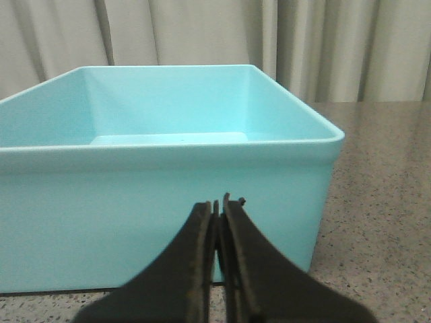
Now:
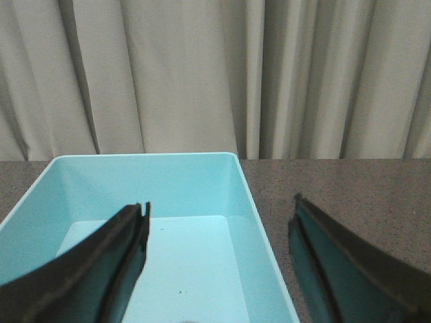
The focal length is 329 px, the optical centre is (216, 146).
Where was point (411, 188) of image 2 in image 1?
out of view
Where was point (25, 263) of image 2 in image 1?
[55, 141]
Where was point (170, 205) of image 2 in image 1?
[190, 121]
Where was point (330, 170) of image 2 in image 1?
[349, 109]
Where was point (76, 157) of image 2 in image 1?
[100, 68]
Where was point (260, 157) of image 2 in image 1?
hidden
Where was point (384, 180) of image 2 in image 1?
[405, 113]
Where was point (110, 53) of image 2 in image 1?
out of view
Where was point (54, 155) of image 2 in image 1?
hidden
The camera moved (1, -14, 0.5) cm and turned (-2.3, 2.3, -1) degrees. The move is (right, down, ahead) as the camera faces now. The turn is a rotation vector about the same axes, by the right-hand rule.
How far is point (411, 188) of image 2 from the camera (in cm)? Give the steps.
Same point in image 1: out of view, so can't triangulate
Depth by eye ≈ 58.2 cm
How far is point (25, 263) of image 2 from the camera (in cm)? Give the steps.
Same point in image 1: (55, 141)
Lens distortion: small
Without the rotation = (55, 141) rotated by (2.3, -2.3, 1) degrees = (38, 125)
Shift in y = 125 - 263 = -138 px
Pixels from centre = 125 - 146 = -21 px
Depth = (focal length * move down - pixels from centre * move ahead) / shift = (329 * (-14) - (-21) * 0.5) / (-138) = (-4606 - (-10.5)) / (-138) = -4595.5 / (-138) = 33.3 cm
